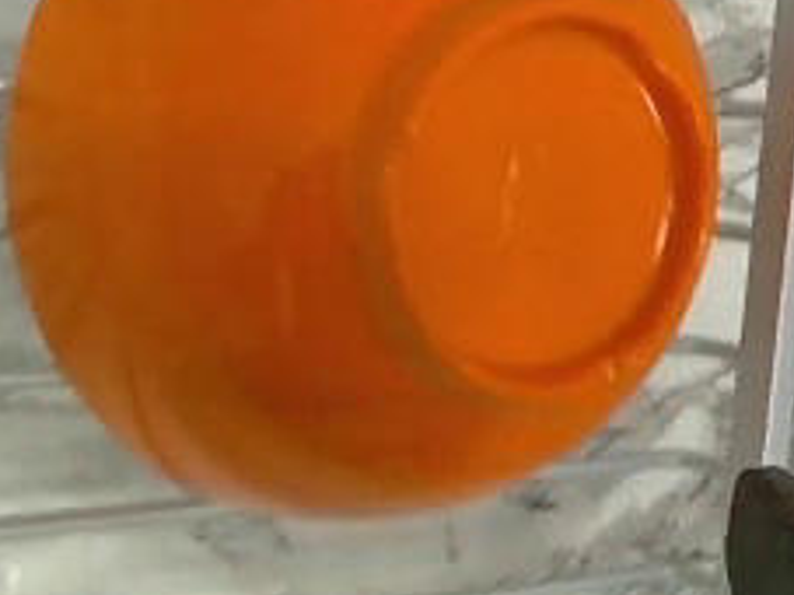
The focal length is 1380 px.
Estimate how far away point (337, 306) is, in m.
0.173
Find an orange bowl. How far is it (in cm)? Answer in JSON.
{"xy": [365, 138], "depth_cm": 16.8}
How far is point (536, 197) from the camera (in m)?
0.180
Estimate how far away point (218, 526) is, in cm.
27.9
